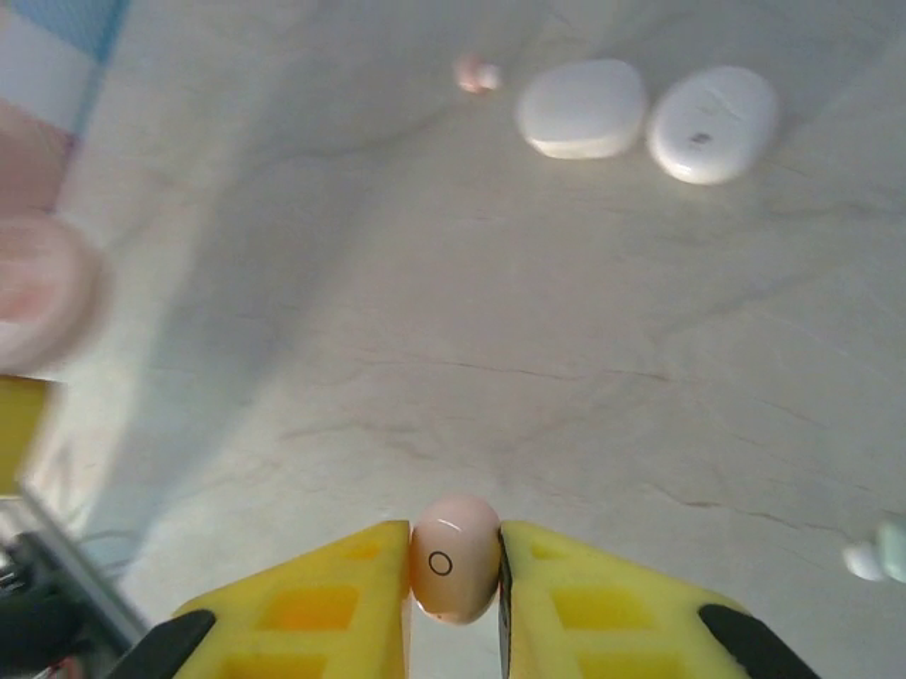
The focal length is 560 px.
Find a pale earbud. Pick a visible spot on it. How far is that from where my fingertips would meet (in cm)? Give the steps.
Where the fingertips would meet: at (455, 551), depth ~ 9.3 cm
Pale earbud: at (453, 556), depth ~ 8.4 cm
Ahead = object depth - fingertip depth = 8.4 - 9.3 = -0.9 cm
Right of the fingertips ~ 0.0 cm
Down from the fingertips ~ -0.2 cm
Total distance = sqrt(ahead**2 + right**2 + down**2) = sqrt((-0.9)**2 + 0.0**2 + (-0.2)**2) = 0.9 cm
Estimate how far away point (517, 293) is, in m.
0.28
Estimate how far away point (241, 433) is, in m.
0.37
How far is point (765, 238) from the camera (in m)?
0.23
